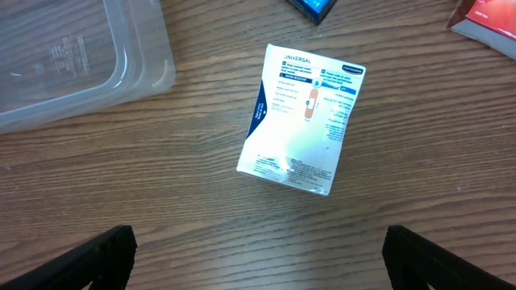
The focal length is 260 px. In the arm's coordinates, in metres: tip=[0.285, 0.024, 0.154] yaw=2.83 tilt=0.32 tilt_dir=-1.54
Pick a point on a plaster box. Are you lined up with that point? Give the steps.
Plaster box: pixel (302, 121)
Spot straight below the gripper: (272, 167)
Offset right in the image ≈ 0.023 m
Offset up in the image ≈ 0.038 m
Image right, in the arm's axes = (cos(yaw), sin(yaw)) = (cos(2.83), sin(2.83)) = (-0.952, 0.307)
Image up, in the arm's axes = (-sin(yaw), cos(yaw)) = (-0.307, -0.952)
Move = offset right × image right + offset up × image up = 0.023 × (-0.952, 0.307) + 0.038 × (-0.307, -0.952) = (-0.034, -0.029) m
New position = tip + move = (0.285, 0.024) + (-0.034, -0.029) = (0.251, -0.005) m
Distance to move = √((-0.034)² + (-0.029)²) = 0.045 m
Lined up (within 0.02 m)? 0.045 ≥ 0.02, so no
